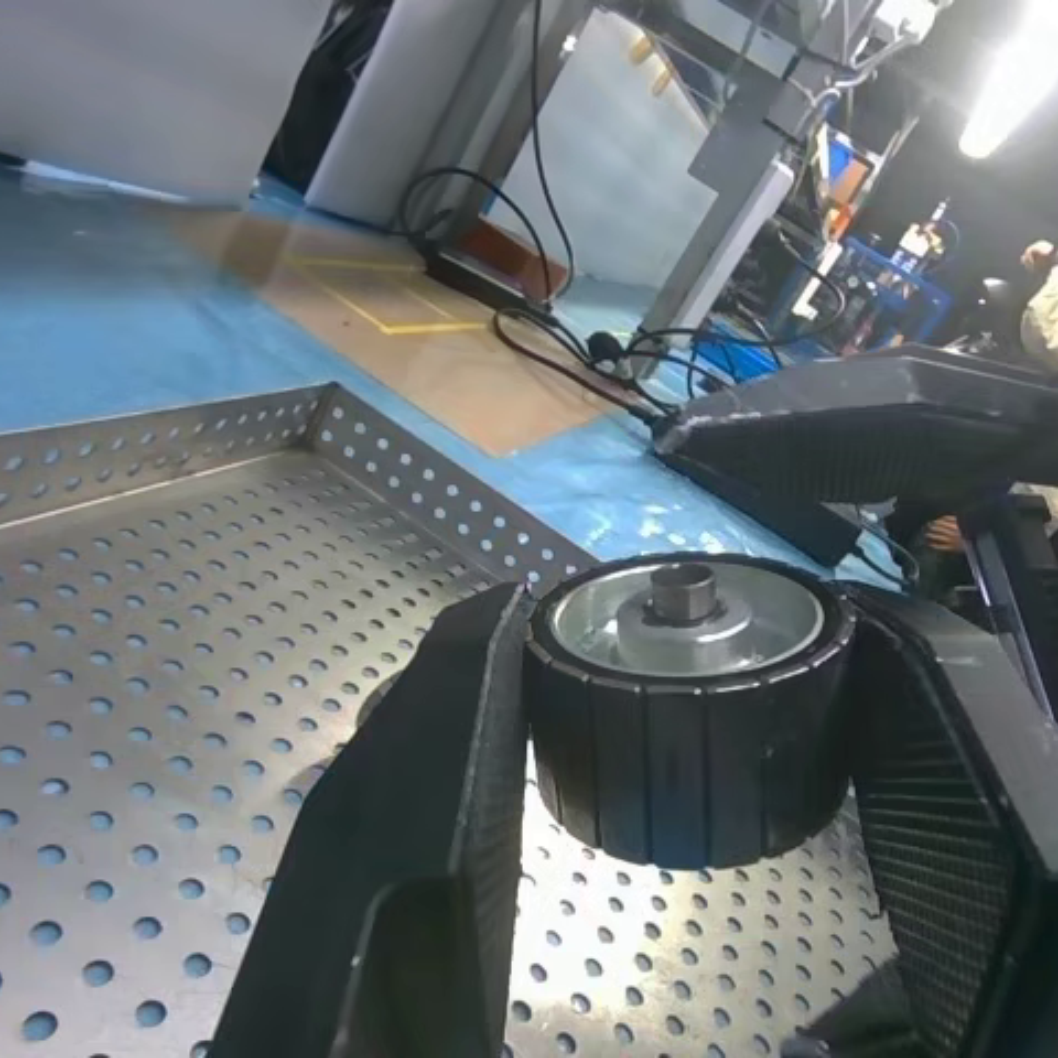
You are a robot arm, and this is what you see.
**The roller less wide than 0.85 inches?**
Nope.

